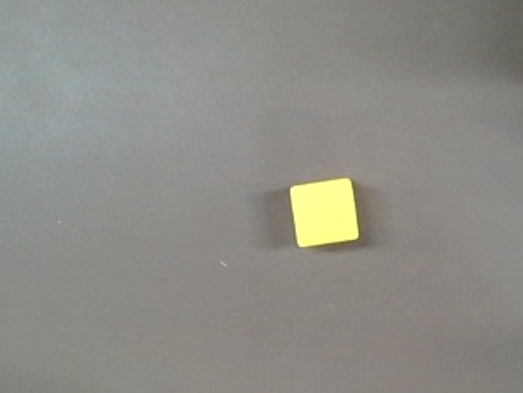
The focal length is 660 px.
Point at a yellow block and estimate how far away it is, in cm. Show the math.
Location: (323, 205)
Edge pixels: (294, 217), (355, 208)
Span in pixels = √((355 - 294)² + (217 - 208)²) = 62 px
Physical span ≈ 4.9 cm
Depth = focal length × physical span / span in pixels = 660 × 4.9 / 62 = 52.2 cm
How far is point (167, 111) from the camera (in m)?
0.572
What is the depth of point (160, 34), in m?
0.565
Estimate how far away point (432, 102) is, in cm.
56.5
